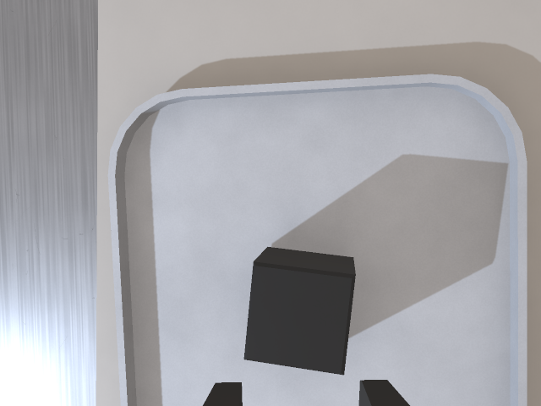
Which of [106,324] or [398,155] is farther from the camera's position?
[106,324]

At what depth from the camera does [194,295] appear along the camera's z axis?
0.273m

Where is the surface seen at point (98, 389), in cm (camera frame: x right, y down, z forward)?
(-10.0, 10.8, 28.9)

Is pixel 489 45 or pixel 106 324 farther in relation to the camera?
pixel 106 324

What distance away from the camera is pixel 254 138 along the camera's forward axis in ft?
0.860

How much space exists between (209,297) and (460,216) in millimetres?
138

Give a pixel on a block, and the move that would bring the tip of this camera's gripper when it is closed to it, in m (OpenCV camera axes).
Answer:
[300,309], offset (0.005, -0.007, 0.079)

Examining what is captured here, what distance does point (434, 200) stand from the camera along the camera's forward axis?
25.1 cm

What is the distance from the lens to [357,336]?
26.2cm

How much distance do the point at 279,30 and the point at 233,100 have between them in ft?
0.142

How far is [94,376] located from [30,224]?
0.096 meters

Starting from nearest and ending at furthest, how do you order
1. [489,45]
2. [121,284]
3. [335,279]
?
[335,279] → [489,45] → [121,284]

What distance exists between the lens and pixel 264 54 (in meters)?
0.261

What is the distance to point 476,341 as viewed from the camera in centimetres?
25.3

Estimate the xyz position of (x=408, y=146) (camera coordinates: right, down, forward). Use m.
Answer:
(0.070, -0.028, 0.251)

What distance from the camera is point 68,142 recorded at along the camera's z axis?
28.1cm

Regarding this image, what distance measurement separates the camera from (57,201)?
28.5cm

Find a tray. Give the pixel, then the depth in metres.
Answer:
[328,190], 0.259 metres

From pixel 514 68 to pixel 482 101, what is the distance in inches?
0.99
